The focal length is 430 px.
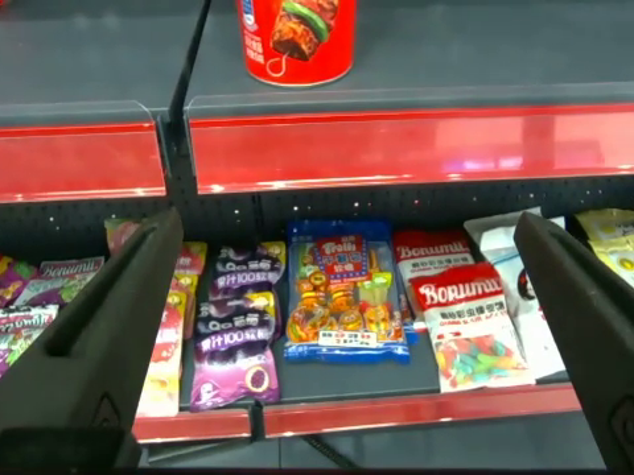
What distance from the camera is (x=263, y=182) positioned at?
0.28m

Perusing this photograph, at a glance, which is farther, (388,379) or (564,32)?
(388,379)

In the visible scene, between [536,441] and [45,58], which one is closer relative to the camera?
[45,58]

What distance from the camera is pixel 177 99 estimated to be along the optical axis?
0.27 m

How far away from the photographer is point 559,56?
296 millimetres

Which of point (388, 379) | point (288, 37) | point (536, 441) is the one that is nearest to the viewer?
point (288, 37)

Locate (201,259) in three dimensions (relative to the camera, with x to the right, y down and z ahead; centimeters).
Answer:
(-18.1, 3.4, 67.3)

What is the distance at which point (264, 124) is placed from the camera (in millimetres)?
262

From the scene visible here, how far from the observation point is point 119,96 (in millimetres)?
268

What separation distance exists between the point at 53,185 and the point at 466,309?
49.8 cm

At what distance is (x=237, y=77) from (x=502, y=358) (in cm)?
48.2

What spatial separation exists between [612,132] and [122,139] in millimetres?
316

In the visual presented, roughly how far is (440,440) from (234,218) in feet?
2.03

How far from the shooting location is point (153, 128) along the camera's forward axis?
0.26 m

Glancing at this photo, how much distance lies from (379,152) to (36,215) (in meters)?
0.64

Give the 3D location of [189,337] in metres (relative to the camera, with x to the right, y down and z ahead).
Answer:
(-0.172, 0.135, 0.580)

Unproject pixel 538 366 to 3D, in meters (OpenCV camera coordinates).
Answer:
(0.291, 0.170, 0.557)

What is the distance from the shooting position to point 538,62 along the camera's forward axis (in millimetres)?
289

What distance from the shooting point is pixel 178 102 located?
273 millimetres

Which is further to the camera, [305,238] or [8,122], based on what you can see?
[305,238]

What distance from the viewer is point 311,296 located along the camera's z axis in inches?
23.45

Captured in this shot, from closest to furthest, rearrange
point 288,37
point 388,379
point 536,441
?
point 288,37
point 388,379
point 536,441

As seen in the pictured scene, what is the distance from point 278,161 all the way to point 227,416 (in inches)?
14.27
